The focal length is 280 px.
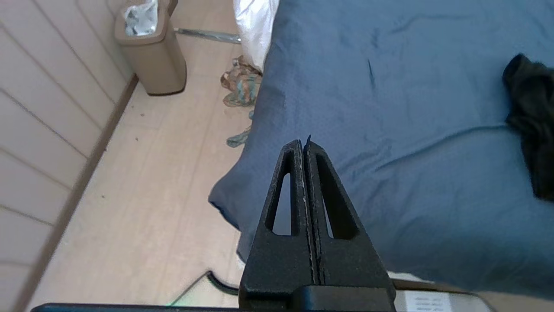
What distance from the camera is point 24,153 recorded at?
2.689 feet

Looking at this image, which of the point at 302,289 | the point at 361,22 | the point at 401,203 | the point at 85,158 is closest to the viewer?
the point at 302,289

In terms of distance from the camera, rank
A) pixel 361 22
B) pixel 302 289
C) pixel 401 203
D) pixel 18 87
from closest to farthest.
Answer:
1. pixel 302 289
2. pixel 401 203
3. pixel 361 22
4. pixel 18 87

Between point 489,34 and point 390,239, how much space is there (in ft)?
1.39

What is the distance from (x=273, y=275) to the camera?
2.78 inches

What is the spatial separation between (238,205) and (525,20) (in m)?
0.65

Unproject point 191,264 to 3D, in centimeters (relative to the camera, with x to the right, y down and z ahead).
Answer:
(-27.2, 34.0, 92.3)

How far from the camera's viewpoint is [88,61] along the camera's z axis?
960 mm

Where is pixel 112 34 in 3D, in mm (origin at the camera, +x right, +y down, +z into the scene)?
(-597, -470, 1024)

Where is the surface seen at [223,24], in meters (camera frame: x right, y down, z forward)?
(-0.248, -0.659, 1.346)

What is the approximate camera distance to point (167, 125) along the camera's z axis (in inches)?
45.03

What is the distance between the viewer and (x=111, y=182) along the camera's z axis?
1040 mm

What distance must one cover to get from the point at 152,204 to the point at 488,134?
0.99m

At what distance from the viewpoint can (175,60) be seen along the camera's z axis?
107.1cm

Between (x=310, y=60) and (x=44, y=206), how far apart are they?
0.98 m

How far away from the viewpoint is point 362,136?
17.14 inches

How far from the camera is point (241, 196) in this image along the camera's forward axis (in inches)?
18.70

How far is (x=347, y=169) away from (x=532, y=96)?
1.011 feet

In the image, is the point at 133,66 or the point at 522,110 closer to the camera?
the point at 522,110

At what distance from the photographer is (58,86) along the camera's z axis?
34.51 inches

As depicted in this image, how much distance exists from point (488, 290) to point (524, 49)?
43.9 cm

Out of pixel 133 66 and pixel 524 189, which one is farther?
pixel 133 66

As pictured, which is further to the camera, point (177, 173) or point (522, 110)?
point (177, 173)
